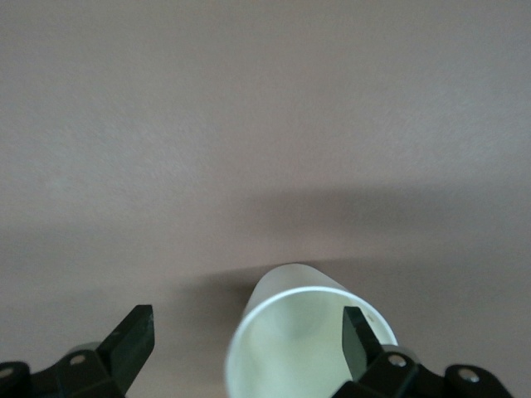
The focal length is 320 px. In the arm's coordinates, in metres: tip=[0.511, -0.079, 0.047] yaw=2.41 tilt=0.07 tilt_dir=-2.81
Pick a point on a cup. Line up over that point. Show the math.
Cup: pixel (284, 354)
Where the gripper would land: (247, 324)
Gap right in the picture ≈ 0.021 m
Gap up in the picture ≈ -0.039 m
Picture right, in the arm's axes = (cos(yaw), sin(yaw)) = (cos(2.41), sin(2.41)) = (-0.744, 0.668)
Picture up, in the arm's axes = (-sin(yaw), cos(yaw)) = (-0.668, -0.744)
Move = gap right · picture right + gap up · picture up = 0.021 · (-0.744, 0.668) + (-0.039) · (-0.668, -0.744) = (0.010, 0.043) m
Goal = tip + move = (0.511, -0.079) + (0.010, 0.043) = (0.521, -0.036) m
Length of the move = √(0.010² + 0.043²) = 0.044 m
Lined up to begin with (within 0.02 m)? 0.044 ≥ 0.02, so no
